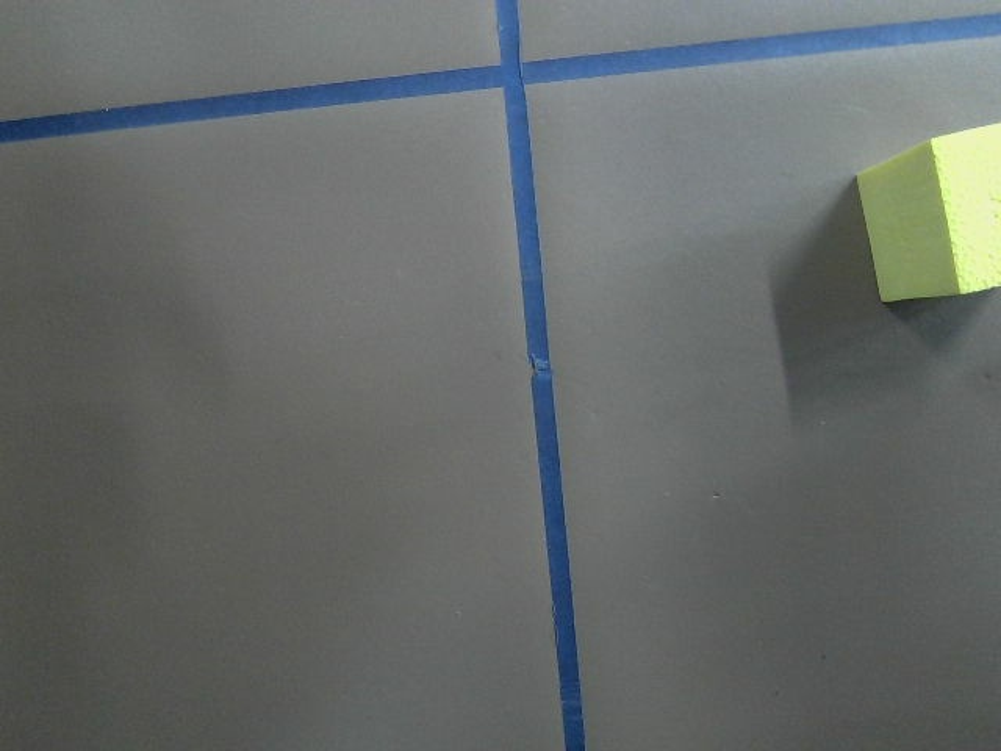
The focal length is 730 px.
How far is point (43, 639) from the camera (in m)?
0.351
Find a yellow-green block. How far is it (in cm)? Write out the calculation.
Position in the image: (929, 199)
Opposite edges: (927, 142), (956, 293)
Size in pixels = √((956 - 927)² + (293 - 142)²) = 154 px
Actual size ≈ 5.8 cm
Distance from the camera = focal length · actual size / size in pixels = 730 · 5.8 / 154 = 27.5 cm
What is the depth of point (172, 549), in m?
0.347
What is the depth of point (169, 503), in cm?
34.5
